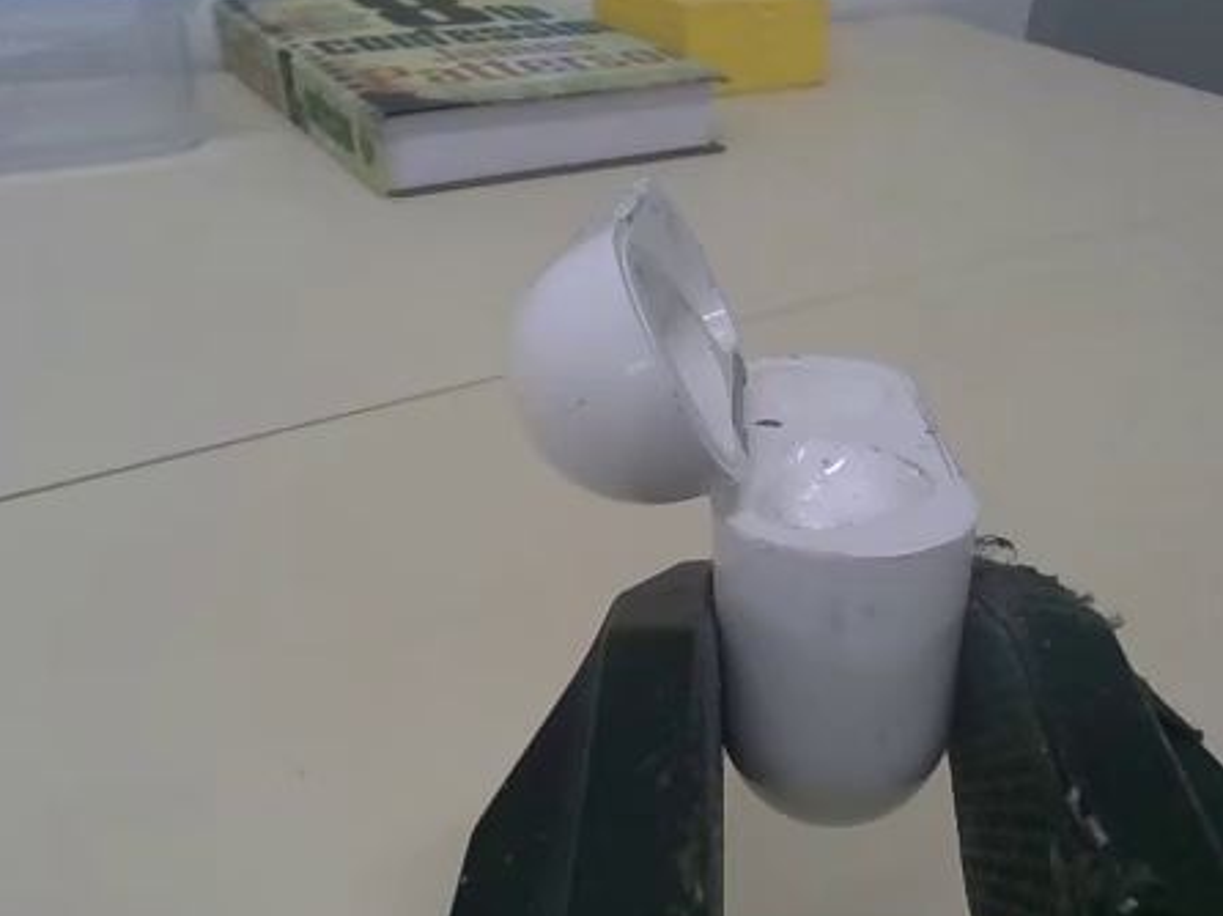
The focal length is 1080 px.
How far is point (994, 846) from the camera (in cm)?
7.5
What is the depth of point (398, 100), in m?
0.421
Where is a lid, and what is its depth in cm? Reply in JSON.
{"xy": [623, 335], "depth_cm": 7.3}
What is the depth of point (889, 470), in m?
0.084
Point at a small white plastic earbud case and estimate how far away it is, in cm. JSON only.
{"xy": [843, 505], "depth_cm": 8.0}
